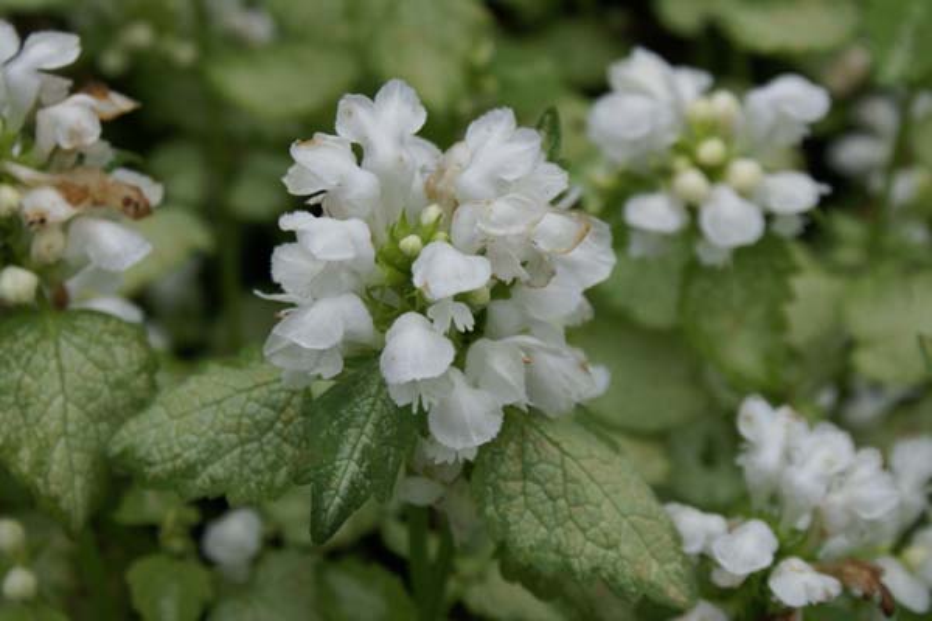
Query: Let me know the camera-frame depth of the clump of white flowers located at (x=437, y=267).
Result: 25.6 cm.
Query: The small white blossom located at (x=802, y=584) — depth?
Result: 28.2 cm.
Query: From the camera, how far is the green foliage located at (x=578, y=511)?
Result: 27.3 cm.
